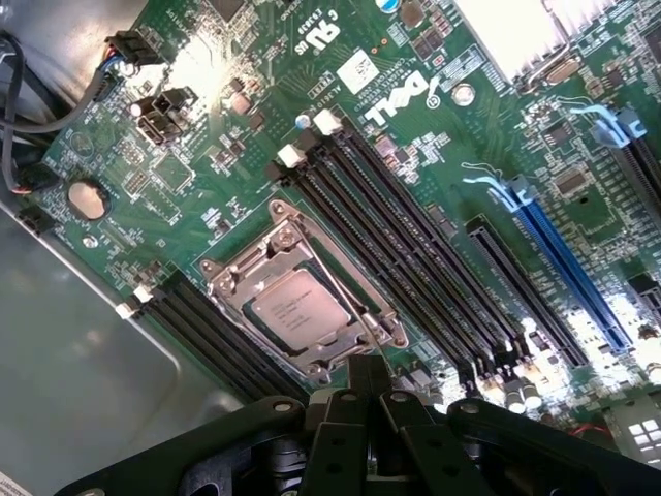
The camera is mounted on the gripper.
Query: What's nearer the camera in this picture, the surface at (x=628, y=478) or the surface at (x=145, y=413)?
A. the surface at (x=145, y=413)
B. the surface at (x=628, y=478)
Result: B
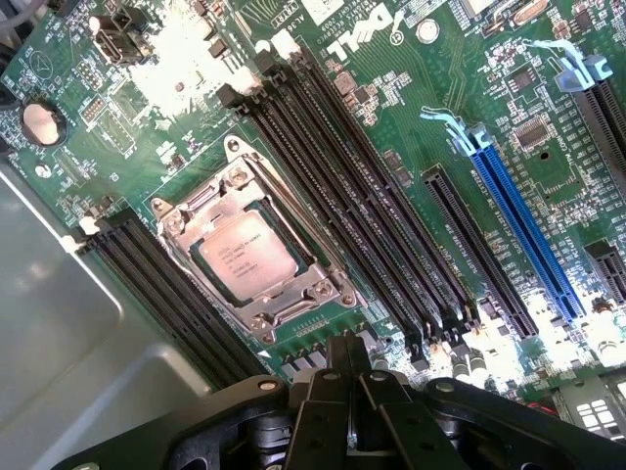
Query: What's nearer the camera in this picture, the surface at (x=163, y=202) or the surface at (x=528, y=330)?
A. the surface at (x=163, y=202)
B. the surface at (x=528, y=330)
Result: B
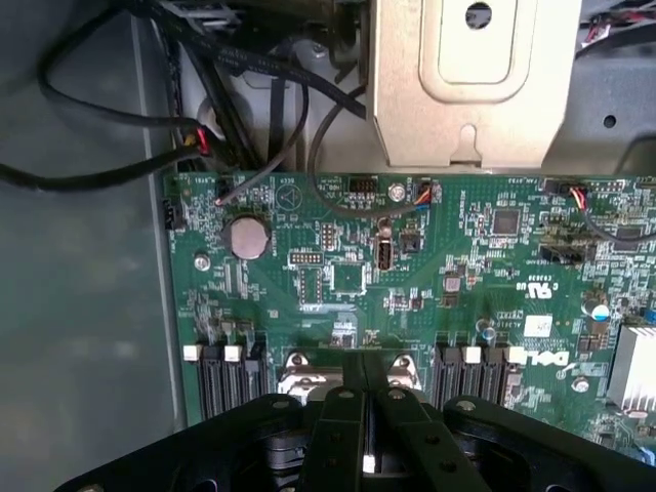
Query: What's nearer the camera in this picture, the surface at (x=339, y=401) or the surface at (x=161, y=17)?
A. the surface at (x=161, y=17)
B. the surface at (x=339, y=401)
Result: B
